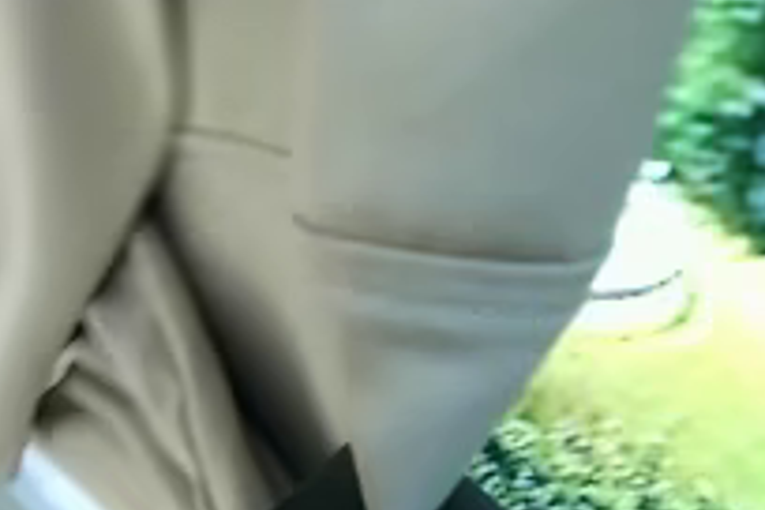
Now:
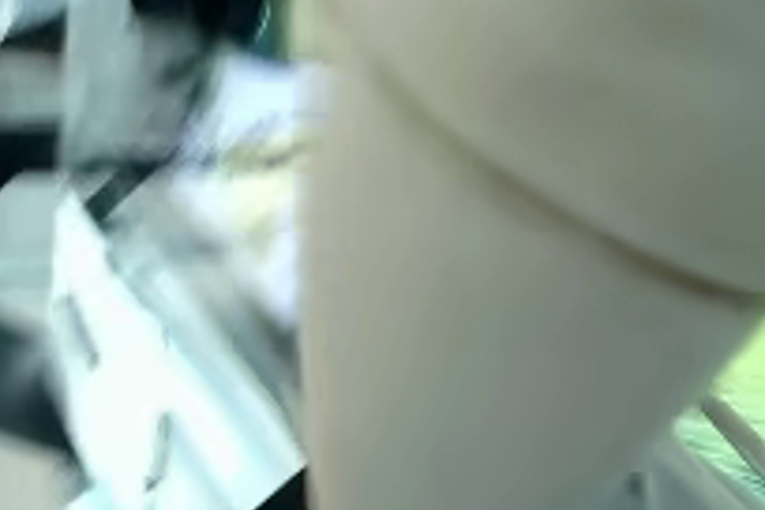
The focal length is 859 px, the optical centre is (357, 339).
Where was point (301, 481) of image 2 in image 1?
on the gripper
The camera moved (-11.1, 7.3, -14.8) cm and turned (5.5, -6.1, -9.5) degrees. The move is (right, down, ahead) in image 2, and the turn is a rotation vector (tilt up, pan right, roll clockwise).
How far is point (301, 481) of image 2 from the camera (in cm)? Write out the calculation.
In image 1: it moves with the camera, so can't triangulate
Depth ≈ 13.6 cm
